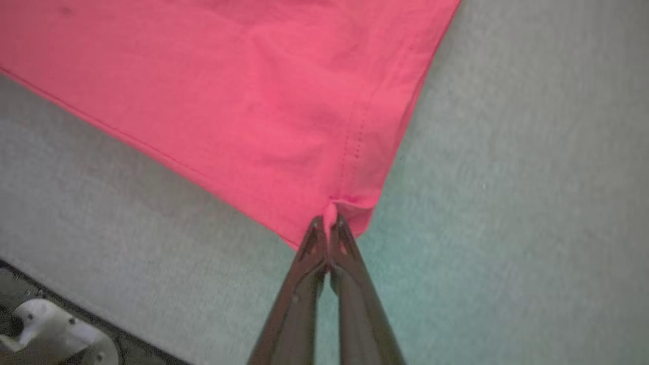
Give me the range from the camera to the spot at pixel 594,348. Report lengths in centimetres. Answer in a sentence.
The spot at pixel 594,348 is at a depth of 14.7 cm.
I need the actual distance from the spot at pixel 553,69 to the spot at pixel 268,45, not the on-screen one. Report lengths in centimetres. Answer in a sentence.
The direct distance between the spot at pixel 553,69 and the spot at pixel 268,45 works out to 18.4 cm.
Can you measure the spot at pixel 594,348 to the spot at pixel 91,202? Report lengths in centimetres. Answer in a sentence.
Taking depth into account, the spot at pixel 594,348 and the spot at pixel 91,202 are 32.4 cm apart.
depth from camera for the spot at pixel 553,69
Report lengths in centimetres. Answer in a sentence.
Seen from the camera, the spot at pixel 553,69 lies at a depth of 15.8 cm.
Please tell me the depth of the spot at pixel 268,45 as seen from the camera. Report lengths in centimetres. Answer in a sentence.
In this image, the depth of the spot at pixel 268,45 is roughly 13.9 cm.
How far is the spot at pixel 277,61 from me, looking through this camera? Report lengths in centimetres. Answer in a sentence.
Along the camera's viewing axis, the spot at pixel 277,61 is 13.8 cm out.
